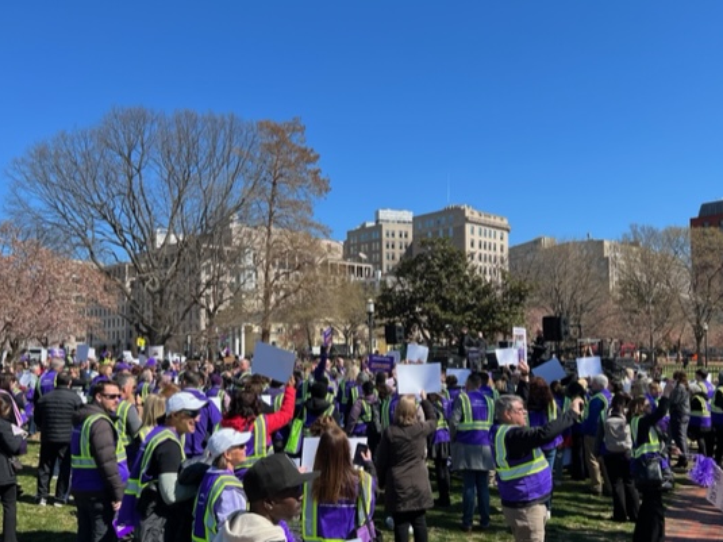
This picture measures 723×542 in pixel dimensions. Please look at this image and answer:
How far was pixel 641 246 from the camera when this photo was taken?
58197 mm

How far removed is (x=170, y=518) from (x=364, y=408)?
5.84 metres

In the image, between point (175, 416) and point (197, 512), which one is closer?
point (197, 512)

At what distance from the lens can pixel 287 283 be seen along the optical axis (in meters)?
44.3

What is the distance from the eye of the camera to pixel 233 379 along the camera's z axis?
1554 centimetres

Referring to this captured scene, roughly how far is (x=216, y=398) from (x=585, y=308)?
53.9 m

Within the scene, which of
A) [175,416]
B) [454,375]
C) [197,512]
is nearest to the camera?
[197,512]

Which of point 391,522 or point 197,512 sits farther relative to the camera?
point 391,522

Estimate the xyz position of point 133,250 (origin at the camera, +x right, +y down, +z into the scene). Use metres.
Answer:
(-11.38, -1.01, 36.76)

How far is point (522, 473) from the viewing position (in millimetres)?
6316

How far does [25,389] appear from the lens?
16.6m

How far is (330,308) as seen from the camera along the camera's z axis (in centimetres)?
5358

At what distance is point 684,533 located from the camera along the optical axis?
29.4ft

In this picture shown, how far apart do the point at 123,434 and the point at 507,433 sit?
384 cm

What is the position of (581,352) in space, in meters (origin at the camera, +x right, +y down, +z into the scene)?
(9.57, 3.53, 31.52)

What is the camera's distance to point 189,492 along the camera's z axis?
179 inches

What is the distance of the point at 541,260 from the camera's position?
62.7 m

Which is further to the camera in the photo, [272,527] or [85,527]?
[85,527]

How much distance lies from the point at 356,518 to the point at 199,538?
3.44 ft

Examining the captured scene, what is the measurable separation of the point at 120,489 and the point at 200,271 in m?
32.3

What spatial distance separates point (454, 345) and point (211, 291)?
14807 mm

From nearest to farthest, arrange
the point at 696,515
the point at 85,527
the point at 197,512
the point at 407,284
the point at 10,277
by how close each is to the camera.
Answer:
the point at 197,512 → the point at 85,527 → the point at 696,515 → the point at 10,277 → the point at 407,284

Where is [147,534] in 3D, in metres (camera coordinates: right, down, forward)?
(-1.61, 1.99, 5.57)
